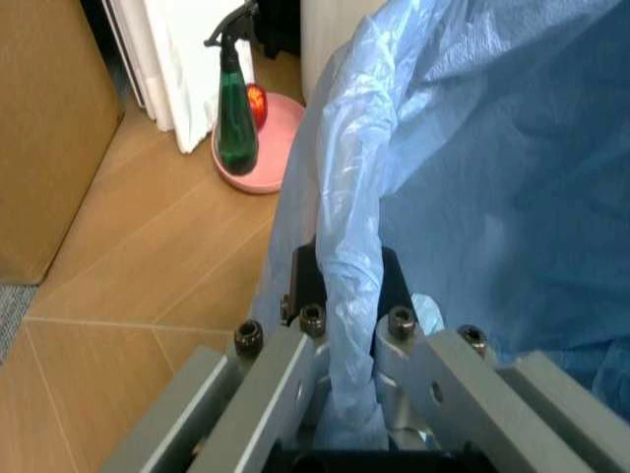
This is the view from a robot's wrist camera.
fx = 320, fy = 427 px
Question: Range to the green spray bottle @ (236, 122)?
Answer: 57.0 cm

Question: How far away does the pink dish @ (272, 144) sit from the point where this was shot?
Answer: 67.0 cm

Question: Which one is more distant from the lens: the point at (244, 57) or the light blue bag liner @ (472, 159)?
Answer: The point at (244, 57)

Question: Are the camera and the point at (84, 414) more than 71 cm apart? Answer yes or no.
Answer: No

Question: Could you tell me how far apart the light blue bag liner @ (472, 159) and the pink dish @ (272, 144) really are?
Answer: 51.7 cm

